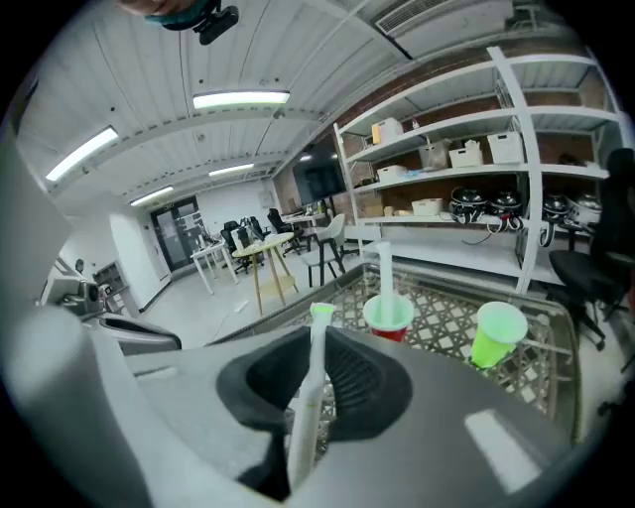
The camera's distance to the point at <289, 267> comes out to 2.8m.
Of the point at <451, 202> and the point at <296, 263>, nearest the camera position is the point at <451, 202>.
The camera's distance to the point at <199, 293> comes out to 2.6m.
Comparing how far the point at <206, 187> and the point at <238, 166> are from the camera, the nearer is the point at <238, 166>.
